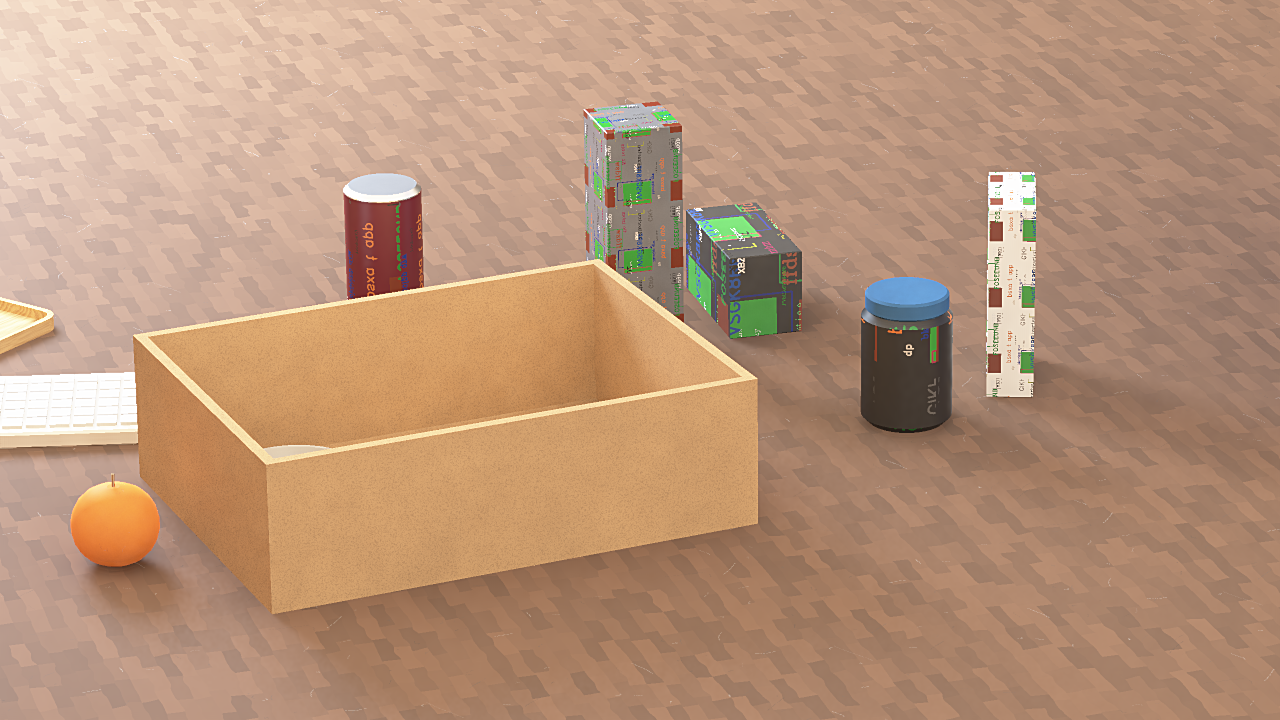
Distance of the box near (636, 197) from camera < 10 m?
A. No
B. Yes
B.
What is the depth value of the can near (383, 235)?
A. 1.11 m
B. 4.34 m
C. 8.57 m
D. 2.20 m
B.
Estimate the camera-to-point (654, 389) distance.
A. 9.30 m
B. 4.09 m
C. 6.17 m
B.
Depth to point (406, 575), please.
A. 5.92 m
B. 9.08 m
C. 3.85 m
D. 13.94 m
C.
